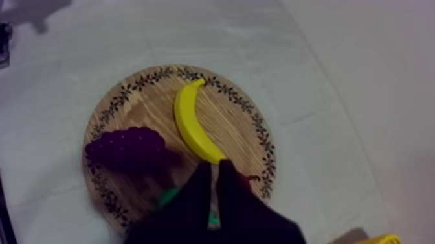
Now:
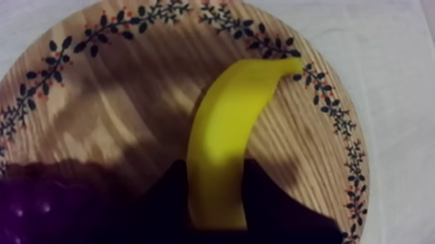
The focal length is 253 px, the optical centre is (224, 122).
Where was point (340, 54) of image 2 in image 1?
[241, 80]
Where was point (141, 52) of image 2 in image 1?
[158, 89]
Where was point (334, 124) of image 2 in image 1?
[242, 108]
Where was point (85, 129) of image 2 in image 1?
[140, 117]
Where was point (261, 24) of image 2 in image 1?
[201, 73]
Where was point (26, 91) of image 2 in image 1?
[113, 104]
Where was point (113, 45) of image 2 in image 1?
[147, 87]
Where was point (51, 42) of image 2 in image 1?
[122, 86]
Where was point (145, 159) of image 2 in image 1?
[164, 127]
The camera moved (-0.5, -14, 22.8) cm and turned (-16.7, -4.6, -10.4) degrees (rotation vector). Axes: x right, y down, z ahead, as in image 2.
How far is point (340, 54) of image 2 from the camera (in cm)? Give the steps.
Match in image 1: (241, 80)
Lens distortion: too large to triangulate
Depth ≈ 19.2 cm
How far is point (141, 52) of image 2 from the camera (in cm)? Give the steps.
Match in image 1: (158, 89)
Lens distortion: too large to triangulate
Depth ≈ 14.3 cm
